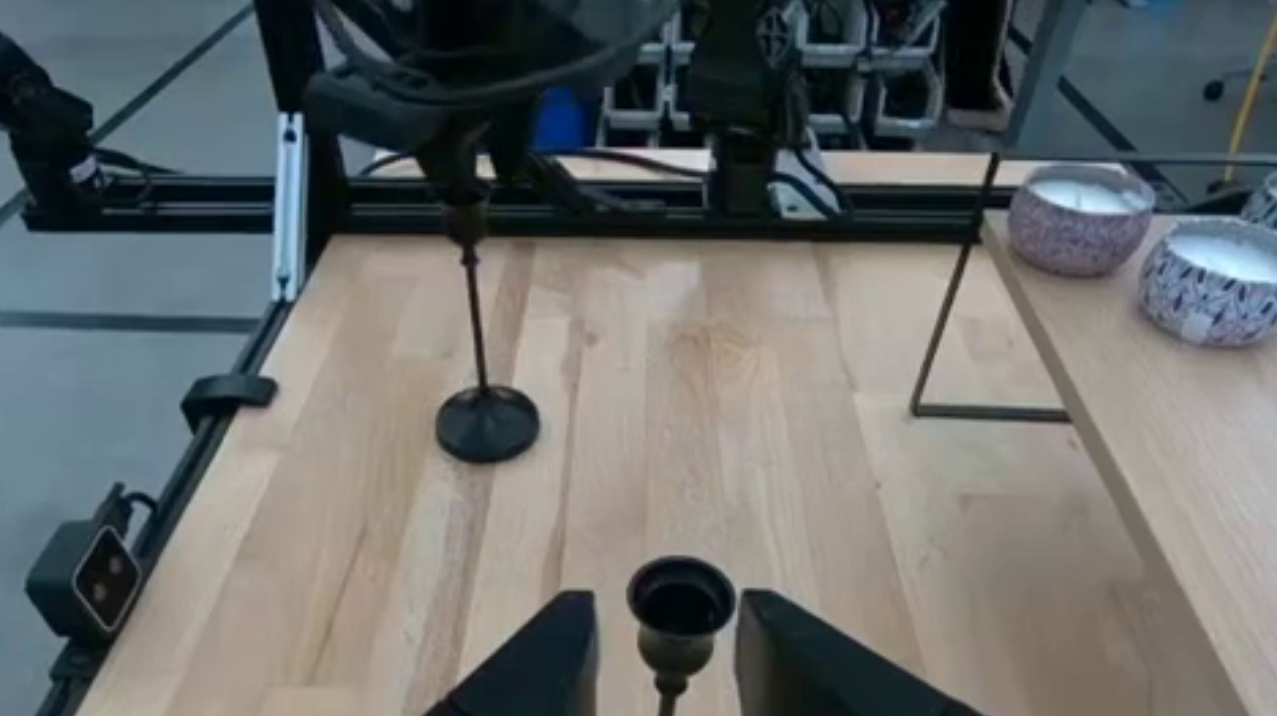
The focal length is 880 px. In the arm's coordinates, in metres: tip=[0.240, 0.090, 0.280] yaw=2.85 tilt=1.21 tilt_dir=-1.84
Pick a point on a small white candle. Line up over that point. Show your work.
Small white candle: at (1234, 259)
Going straight down, the gripper lands: below the picture
Gap right in the picture ≈ 0.274 m
Gap up in the picture ≈ 0.287 m
Picture right, in the arm's axes = (cos(yaw), sin(yaw)) = (cos(2.85), sin(2.85)) = (-0.958, 0.287)
Picture up, in the arm's axes = (-sin(yaw), cos(yaw)) = (-0.287, -0.958)
Move = gap right * picture right + gap up * picture up = 0.274 * (-0.958, 0.287) + 0.287 * (-0.287, -0.958) = (-0.345, -0.196) m
New position = tip + move = (0.240, 0.090) + (-0.345, -0.196) = (-0.105, -0.106) m
Length of the move = sqrt((-0.345)^2 + (-0.196)^2) = 0.397 m
Lined up to begin with (within 0.02 m)? 0.397 >= 0.02, so no
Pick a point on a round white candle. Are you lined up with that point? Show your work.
Round white candle: at (1090, 197)
Going straight down, the gripper lands: below the picture
Gap right in the picture ≈ 0.232 m
Gap up in the picture ≈ 0.343 m
Picture right, in the arm's axes = (cos(yaw), sin(yaw)) = (cos(2.85), sin(2.85)) = (-0.958, 0.287)
Picture up, in the arm's axes = (-sin(yaw), cos(yaw)) = (-0.287, -0.958)
Move = gap right * picture right + gap up * picture up = 0.232 * (-0.958, 0.287) + 0.343 * (-0.287, -0.958) = (-0.321, -0.262) m
New position = tip + move = (0.240, 0.090) + (-0.321, -0.262) = (-0.081, -0.172) m
Length of the move = sqrt((-0.321)^2 + (-0.262)^2) = 0.414 m
Lined up (within 0.02 m)? 0.414 >= 0.02, so no
